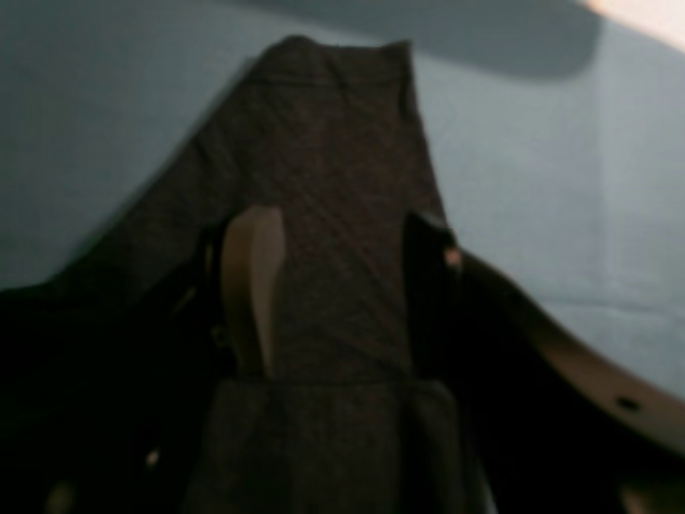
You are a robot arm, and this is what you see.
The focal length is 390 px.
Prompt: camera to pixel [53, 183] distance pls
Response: 17.3 cm.

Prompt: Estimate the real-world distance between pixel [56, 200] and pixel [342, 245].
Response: The distance is about 13.6 cm.

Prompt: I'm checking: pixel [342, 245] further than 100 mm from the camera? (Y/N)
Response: Y.

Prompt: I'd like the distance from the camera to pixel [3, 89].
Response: About 16.8 cm from the camera.

